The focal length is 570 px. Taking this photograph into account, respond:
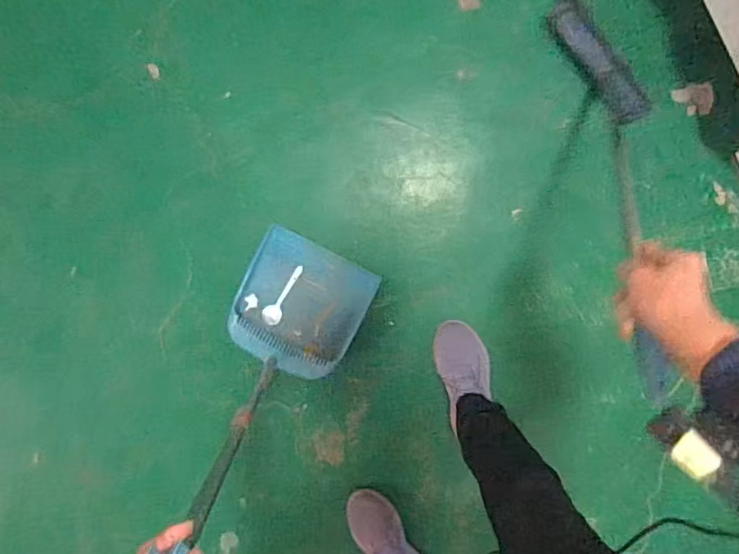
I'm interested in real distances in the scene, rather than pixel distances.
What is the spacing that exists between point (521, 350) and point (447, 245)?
0.807 feet

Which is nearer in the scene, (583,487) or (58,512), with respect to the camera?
(583,487)

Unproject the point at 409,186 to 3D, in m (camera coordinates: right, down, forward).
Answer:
(0.077, -0.172, 1.082)

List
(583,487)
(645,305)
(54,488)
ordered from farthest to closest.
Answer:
(54,488) → (583,487) → (645,305)

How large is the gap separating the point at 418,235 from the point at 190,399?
1.811ft

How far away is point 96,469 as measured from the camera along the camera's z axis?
1.188 m

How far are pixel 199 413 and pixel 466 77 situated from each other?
821mm

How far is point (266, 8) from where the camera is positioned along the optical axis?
1.040 metres

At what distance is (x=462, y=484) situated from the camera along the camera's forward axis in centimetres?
112.9

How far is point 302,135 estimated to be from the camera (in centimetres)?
107.7

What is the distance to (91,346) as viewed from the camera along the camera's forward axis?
3.830 ft

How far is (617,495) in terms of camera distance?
1.065 metres

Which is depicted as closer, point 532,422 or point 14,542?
point 532,422

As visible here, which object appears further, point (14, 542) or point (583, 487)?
point (14, 542)

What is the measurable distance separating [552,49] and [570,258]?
37.8 centimetres

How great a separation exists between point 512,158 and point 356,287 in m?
0.378

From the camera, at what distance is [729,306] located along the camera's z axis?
108.6cm

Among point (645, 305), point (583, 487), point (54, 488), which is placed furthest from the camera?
point (54, 488)

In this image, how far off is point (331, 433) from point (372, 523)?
0.189 m

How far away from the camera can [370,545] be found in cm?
109.2

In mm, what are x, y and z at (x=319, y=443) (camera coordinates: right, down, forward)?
(-99, 329, 1129)

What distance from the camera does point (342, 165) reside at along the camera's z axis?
3.523 feet

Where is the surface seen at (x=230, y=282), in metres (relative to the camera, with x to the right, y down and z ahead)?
(-0.268, 0.010, 1.104)
